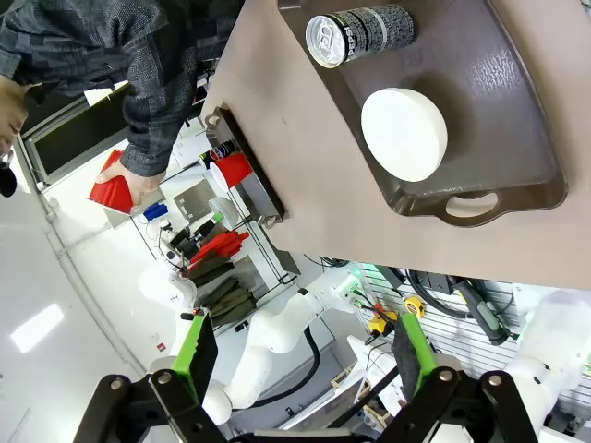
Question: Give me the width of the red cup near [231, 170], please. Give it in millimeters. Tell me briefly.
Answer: For the red cup near [231, 170], the width is 85 millimeters.

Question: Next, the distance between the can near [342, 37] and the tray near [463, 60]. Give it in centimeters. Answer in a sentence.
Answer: Between the can near [342, 37] and the tray near [463, 60], the distance is 13.3 centimeters.

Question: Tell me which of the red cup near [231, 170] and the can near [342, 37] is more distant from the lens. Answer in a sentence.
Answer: Of the red cup near [231, 170] and the can near [342, 37], the more remote from the camera is the red cup.

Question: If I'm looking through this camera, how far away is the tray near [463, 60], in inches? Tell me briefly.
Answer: The depth of the tray near [463, 60] is 11.2 inches.

